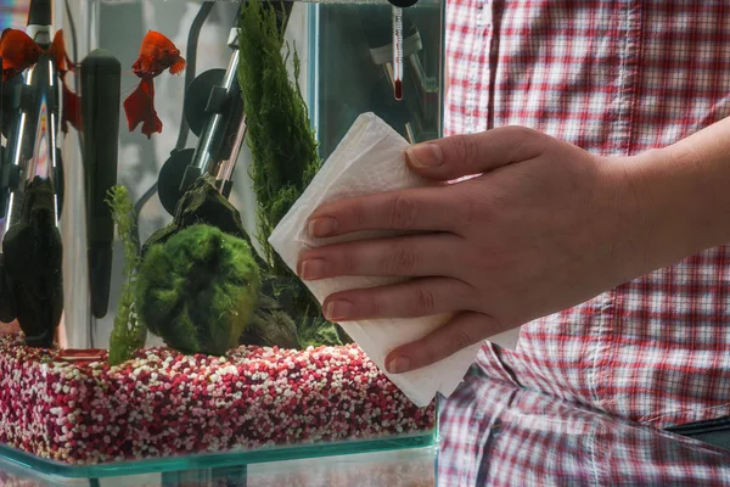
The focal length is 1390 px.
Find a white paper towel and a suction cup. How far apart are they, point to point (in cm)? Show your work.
White paper towel: pixel (354, 179), depth ~ 71.7 cm
Suction cup: pixel (201, 99), depth ~ 76.3 cm
Difference in the image plane ~ 9.7 cm
Depth difference = 76.3 - 71.7 = 4.6 cm
Straight-line distance = sqrt(difference in the image plane**2 + depth difference**2) = sqrt(9.7**2 + 4.6**2) = 10.7 cm
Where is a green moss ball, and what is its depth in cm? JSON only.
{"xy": [198, 290], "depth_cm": 75.4}
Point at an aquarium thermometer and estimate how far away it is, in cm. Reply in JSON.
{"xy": [398, 51], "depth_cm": 81.5}
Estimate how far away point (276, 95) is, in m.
0.78
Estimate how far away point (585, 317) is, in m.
1.01
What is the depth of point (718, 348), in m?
0.97
